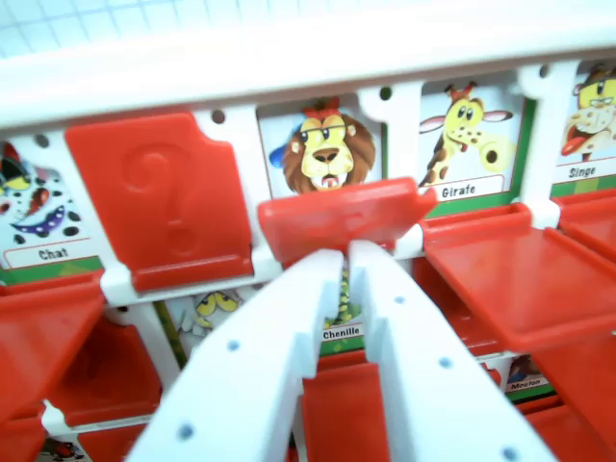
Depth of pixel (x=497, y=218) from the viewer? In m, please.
0.076 m

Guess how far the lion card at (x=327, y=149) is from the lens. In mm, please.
72 mm

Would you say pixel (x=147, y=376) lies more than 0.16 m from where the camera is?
No

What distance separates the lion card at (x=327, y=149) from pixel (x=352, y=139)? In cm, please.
0.6 cm

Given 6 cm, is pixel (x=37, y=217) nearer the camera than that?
No

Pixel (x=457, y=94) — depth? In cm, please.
7.0 cm

